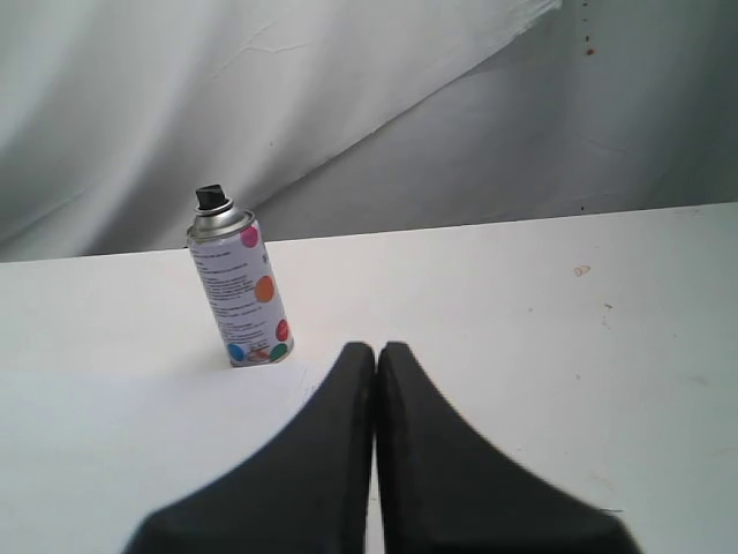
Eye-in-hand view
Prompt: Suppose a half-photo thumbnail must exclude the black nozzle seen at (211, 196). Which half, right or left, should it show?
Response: right

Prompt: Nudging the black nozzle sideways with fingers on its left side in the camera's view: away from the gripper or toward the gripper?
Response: toward the gripper

